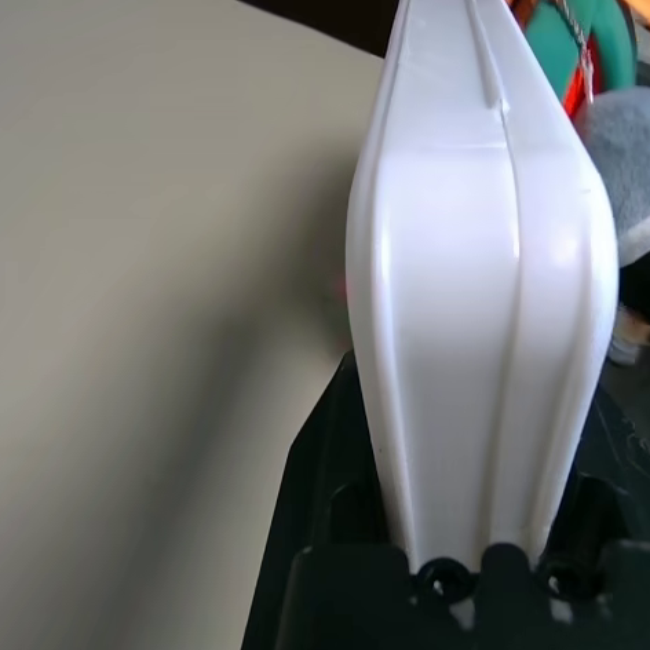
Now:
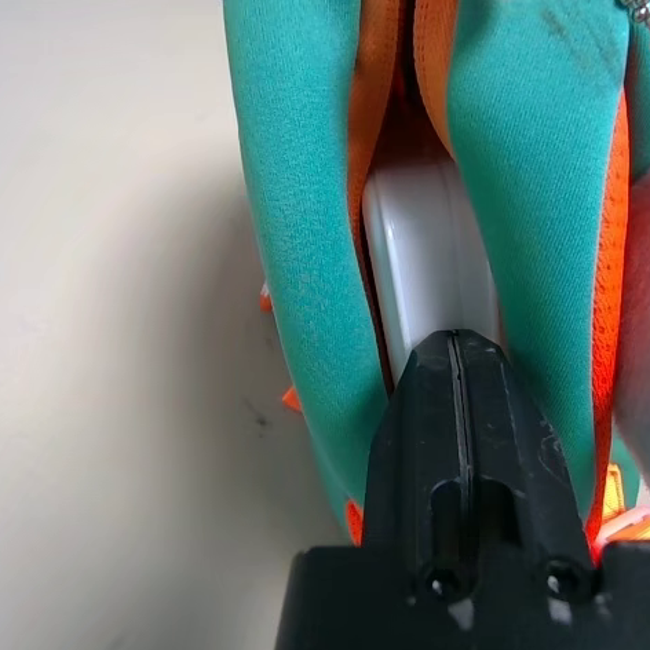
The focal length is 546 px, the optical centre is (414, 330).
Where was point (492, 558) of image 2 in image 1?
on the gripper
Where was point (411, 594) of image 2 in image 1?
on the gripper
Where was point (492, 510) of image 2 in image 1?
on the gripper
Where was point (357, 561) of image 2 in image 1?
on the gripper
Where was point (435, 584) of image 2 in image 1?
on the gripper
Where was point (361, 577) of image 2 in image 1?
on the gripper
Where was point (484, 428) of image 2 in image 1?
on the gripper
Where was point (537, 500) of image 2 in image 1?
on the gripper
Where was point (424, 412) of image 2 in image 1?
on the gripper
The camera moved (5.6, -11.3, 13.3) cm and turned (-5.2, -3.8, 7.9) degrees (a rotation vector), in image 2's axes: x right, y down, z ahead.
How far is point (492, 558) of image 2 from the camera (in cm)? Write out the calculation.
Match in image 1: it moves with the camera, so can't triangulate
Depth: about 6.2 cm
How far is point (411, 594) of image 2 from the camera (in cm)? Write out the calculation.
Match in image 1: it moves with the camera, so can't triangulate
Depth: about 5.8 cm
